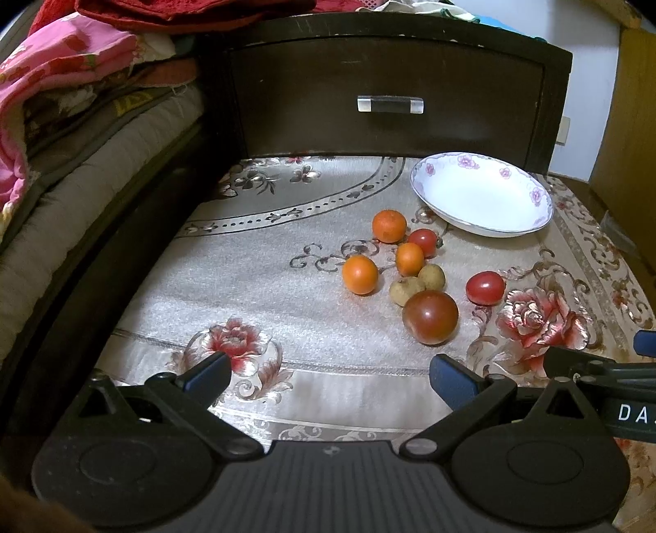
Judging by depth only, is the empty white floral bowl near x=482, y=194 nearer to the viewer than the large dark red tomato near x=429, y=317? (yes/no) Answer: No
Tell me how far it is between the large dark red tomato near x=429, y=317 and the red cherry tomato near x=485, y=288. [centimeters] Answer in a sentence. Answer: Taking depth into account, the large dark red tomato near x=429, y=317 and the red cherry tomato near x=485, y=288 are 6.8 cm apart.
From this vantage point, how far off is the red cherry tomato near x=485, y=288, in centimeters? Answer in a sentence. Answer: The z-distance from the camera to the red cherry tomato near x=485, y=288 is 23.4 cm.
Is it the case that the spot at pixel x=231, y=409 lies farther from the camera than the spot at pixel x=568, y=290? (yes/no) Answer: No
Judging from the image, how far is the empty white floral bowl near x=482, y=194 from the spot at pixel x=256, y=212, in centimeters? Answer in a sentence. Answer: A string stretched from the empty white floral bowl near x=482, y=194 to the spot at pixel x=256, y=212 would measure 29.2 cm.
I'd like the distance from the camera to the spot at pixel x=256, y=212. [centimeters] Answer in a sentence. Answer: The camera is separated from the spot at pixel x=256, y=212 by 36.3 cm.
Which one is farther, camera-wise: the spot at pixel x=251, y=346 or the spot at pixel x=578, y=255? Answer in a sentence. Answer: In this photo, of the spot at pixel x=251, y=346 and the spot at pixel x=578, y=255, the more distant one is the spot at pixel x=578, y=255.
